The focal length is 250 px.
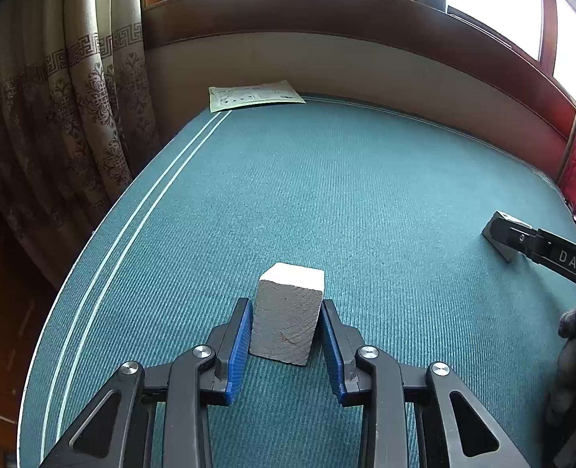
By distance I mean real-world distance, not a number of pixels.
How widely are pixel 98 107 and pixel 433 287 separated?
0.568 meters

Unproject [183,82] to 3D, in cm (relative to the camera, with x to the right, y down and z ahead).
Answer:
(-21.8, -32.3, 41.5)

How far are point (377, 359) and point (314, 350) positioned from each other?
4.8cm

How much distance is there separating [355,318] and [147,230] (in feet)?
0.508

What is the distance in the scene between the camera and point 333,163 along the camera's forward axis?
0.757 ft

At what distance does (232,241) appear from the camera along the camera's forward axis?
0.161 m

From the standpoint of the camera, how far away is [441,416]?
44 millimetres

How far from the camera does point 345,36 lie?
1.070 feet

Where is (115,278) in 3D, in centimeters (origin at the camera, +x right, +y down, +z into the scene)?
(-11.6, 2.9, 13.3)

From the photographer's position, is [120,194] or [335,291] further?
[120,194]

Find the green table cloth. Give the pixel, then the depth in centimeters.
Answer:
(343, 194), 19.9 centimeters

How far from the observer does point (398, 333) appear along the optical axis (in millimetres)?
121

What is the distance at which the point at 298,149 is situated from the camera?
0.800ft

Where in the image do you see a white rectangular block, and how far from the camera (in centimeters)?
[287,318], 10.9 centimeters

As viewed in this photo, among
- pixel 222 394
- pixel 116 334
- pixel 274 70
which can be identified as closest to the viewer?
pixel 222 394

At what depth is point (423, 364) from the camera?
108 mm

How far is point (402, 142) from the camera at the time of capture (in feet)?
0.920

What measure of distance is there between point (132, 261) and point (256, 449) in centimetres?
13.8

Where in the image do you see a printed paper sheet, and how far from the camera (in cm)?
[253, 94], 34.6 cm

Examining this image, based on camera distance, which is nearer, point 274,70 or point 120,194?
point 274,70
